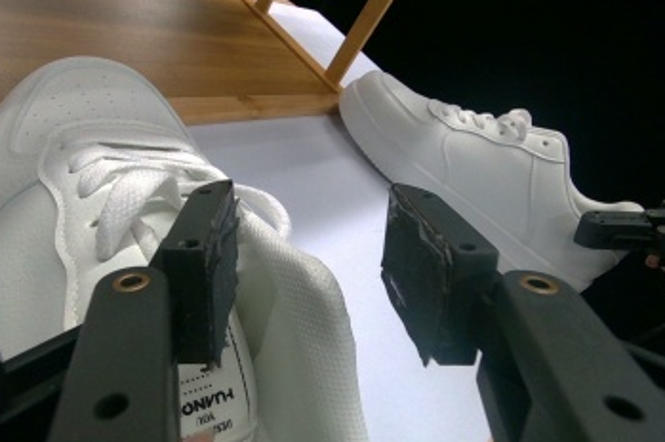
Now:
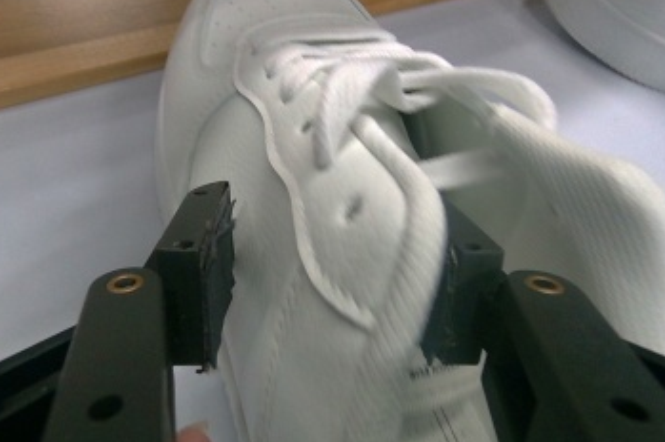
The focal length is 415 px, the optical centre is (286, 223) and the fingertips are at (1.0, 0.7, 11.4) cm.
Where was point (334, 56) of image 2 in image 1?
[133, 159]
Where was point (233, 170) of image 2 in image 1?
[23, 252]
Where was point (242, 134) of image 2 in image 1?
[37, 219]
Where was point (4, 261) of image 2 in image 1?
out of view
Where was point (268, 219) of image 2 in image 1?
[45, 300]
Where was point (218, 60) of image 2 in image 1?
[27, 148]
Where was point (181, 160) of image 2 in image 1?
out of view
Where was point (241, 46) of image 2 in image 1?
[51, 139]
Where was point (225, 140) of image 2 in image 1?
[21, 221]
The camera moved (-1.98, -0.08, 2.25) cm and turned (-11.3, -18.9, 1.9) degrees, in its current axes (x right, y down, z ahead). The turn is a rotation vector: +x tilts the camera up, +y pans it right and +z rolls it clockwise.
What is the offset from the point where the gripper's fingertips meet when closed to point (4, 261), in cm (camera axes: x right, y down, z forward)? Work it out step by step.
In image 1: out of view, so can't triangulate
Depth by eye ≈ 15.1 cm
Right of the camera = (x − centre x) × depth ÷ focal length = (4 − 286) × 15.1 ÷ 415 = -10.3 cm
Down from the camera = (y − centre y) × depth ÷ focal length = (261 − 223) × 15.1 ÷ 415 = 1.4 cm
Offset = (right, down, depth) − fingertips = (-10.3, 1.4, 15.1) − (1.0, 0.7, 11.4) = (-11.3, 0.7, 3.7) cm
Between the fingers? no
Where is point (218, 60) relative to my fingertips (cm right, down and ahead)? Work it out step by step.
In image 1: (27, 148)
Lens distortion: small
Corrected for the turn = (27, 148) rotated by (11.3, 18.9, -1.9) degrees = (179, 81)
Parallax in x = 179 − 218 = -39 px
Pixels from centre = 179 − 286 = -107 px
Depth = (focal length × move right − pixels from centre × move ahead) ÷ parallax = (415 × (-1.98) − (-107) × 2.25) ÷ (-39) = (-821.7 − (-240.75)) ÷ (-39) = -580.95 ÷ (-39) = 14.9 cm
Right of the camera = (x − centre x) × depth ÷ focal length = (218 − 286) × 14.9 ÷ 415 = -2.4 cm
Down from the camera = (y − centre y) × depth ÷ focal length = (60 − 223) × 14.9 ÷ 415 = -5.9 cm
Offset = (right, down, depth) − fingertips = (-2.4, -5.9, 14.9) − (1.0, 0.7, 11.4) = (-3.4, -6.6, 3.5) cm
Between the fingers? no
